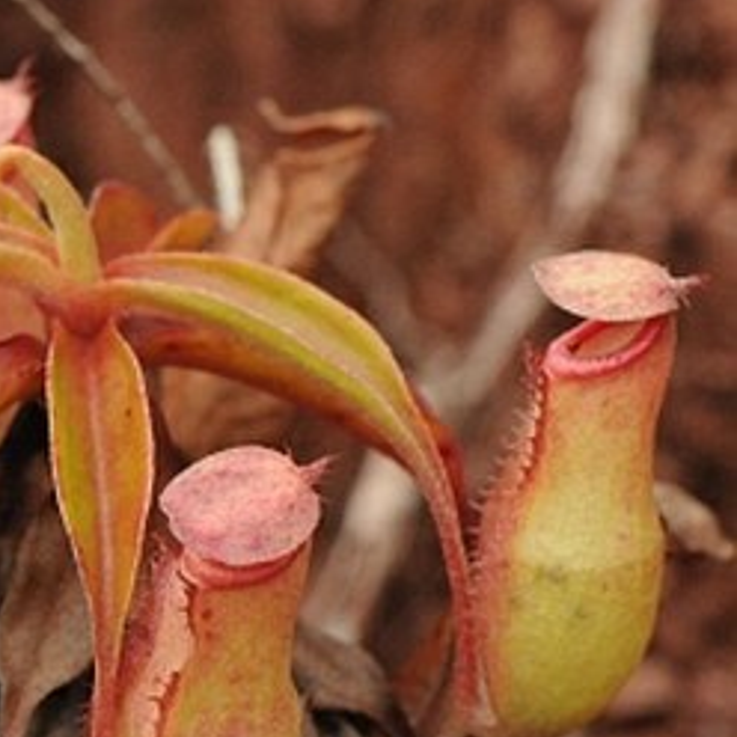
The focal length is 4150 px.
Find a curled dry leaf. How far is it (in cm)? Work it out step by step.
Pixel: (286, 242)
Endpoints: (197, 459), (337, 108)
Size in pixels = √((337 − 197)² + (459 − 108)²) = 378 px
True size ≈ 7.2 cm
Depth = focal length × true size / size in pixels = 4150 × 7.2 / 378 = 79.0 cm
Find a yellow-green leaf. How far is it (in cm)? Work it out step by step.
Pixel: (292, 367)
Endpoints: (156, 254), (471, 610)
Size in pixels = √((471 − 156)² + (610 − 254)²) = 475 px
True size ≈ 8.1 cm
Depth = focal length × true size / size in pixels = 4150 × 8.1 / 475 = 70.8 cm
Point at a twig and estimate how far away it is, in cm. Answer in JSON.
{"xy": [75, 57], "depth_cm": 82.8}
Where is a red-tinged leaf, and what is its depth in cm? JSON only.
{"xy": [102, 515], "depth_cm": 68.8}
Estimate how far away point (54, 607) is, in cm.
71.9
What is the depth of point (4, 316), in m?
0.727
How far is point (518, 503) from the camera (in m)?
0.701
